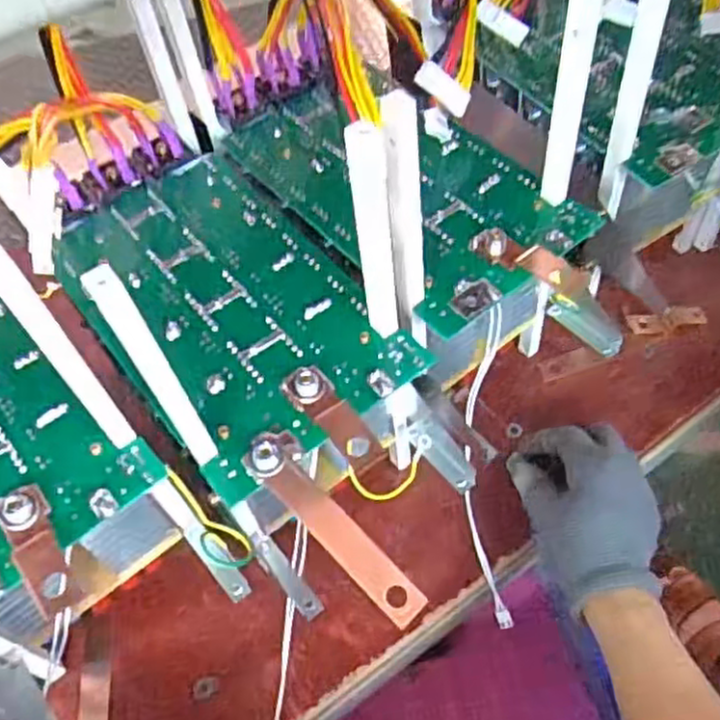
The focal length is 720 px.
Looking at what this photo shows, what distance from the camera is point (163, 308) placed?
42.5 centimetres

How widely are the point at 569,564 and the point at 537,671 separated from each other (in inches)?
16.42

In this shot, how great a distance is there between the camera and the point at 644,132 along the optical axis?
0.477m

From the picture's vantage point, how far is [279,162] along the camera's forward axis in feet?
1.599

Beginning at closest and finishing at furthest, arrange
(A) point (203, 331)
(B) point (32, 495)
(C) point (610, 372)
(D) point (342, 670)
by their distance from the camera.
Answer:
(B) point (32, 495)
(A) point (203, 331)
(D) point (342, 670)
(C) point (610, 372)

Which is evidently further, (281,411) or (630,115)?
(630,115)

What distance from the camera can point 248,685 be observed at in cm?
45.9

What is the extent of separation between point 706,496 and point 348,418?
2.560ft

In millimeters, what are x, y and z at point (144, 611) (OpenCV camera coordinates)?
(-142, 167, 487)

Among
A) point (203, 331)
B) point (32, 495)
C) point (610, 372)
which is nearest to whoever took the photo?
point (32, 495)

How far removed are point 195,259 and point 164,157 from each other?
9.5 cm

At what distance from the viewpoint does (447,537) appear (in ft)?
1.605

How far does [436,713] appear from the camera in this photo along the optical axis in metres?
0.807

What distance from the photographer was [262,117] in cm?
51.6

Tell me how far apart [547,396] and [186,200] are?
0.306 metres

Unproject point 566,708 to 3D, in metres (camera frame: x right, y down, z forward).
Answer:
(0.218, 0.368, 0.741)

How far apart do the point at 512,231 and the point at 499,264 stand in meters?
0.031

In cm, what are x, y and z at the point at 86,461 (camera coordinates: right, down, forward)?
(-13.6, 5.1, 37.0)

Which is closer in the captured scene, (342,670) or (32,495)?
(32,495)

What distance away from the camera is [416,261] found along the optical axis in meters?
0.385

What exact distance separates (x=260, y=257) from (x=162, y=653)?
263 mm

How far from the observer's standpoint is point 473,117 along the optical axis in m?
0.708
